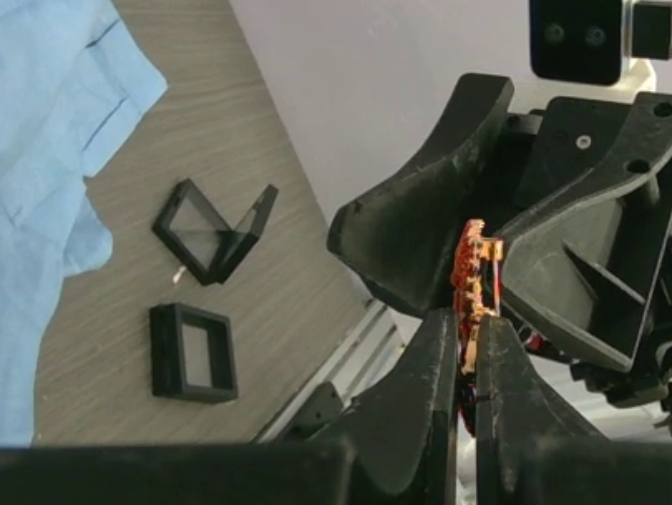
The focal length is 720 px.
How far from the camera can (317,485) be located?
1.36 inches

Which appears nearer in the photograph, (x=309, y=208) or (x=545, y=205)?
(x=545, y=205)

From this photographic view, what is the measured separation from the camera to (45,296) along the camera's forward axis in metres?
0.496

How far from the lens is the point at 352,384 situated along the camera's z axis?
0.805m

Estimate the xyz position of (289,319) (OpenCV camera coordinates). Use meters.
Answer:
(-0.043, 0.067, 0.745)

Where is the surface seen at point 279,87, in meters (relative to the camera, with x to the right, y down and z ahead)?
(-0.064, -0.197, 0.878)

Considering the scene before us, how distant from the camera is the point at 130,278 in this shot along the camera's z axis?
573 millimetres

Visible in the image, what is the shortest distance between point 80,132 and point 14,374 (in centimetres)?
19.1

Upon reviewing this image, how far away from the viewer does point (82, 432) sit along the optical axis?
495 mm

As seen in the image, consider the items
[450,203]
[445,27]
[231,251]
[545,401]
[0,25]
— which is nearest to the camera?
[545,401]

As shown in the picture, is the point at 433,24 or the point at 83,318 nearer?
the point at 83,318

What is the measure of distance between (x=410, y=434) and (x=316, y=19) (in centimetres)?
81.3

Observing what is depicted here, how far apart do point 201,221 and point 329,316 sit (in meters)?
0.209

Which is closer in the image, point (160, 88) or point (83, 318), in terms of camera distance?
point (83, 318)

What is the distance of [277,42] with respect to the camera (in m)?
0.862

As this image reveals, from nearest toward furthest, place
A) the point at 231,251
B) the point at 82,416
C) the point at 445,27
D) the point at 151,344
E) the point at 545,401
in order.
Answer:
the point at 545,401, the point at 82,416, the point at 151,344, the point at 231,251, the point at 445,27

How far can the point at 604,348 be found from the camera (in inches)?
8.38

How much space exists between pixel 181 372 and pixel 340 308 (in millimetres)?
318

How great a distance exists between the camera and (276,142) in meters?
0.837

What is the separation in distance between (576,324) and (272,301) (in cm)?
52.7

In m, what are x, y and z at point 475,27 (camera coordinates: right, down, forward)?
(0.155, -0.251, 0.780)

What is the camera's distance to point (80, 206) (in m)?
0.544

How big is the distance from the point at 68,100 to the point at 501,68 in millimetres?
446
